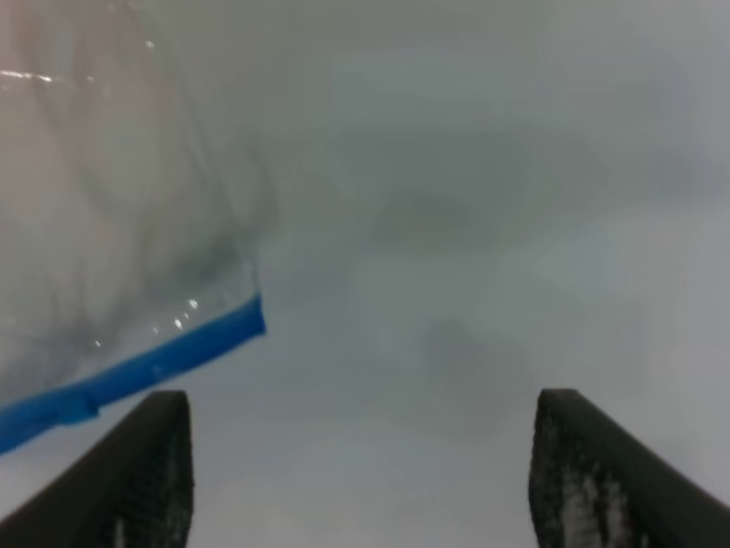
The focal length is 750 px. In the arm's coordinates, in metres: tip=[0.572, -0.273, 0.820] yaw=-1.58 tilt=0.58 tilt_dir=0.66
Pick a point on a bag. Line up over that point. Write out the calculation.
Bag: pixel (89, 249)
Where the gripper would land: (450, 383)
Error right in the image ≈ -0.105 m
Error up in the image ≈ 0.035 m
Image right, in the arm's axes = (cos(yaw), sin(yaw)) = (cos(-1.58), sin(-1.58)) = (-0.009, -1.000)
Image up, in the arm's axes = (-sin(yaw), cos(yaw)) = (1.000, -0.009)
Move = error right × image right + error up × image up = -0.105 × (-0.009, -1.000) + 0.035 × (1.000, -0.009) = (0.036, 0.105) m
Goal = tip + move = (0.572, -0.273) + (0.036, 0.105) = (0.608, -0.168) m
Distance to move = √(0.036² + 0.105²) = 0.111 m
Lined up already (within 0.02 m)? 0.111 ≥ 0.02, so no
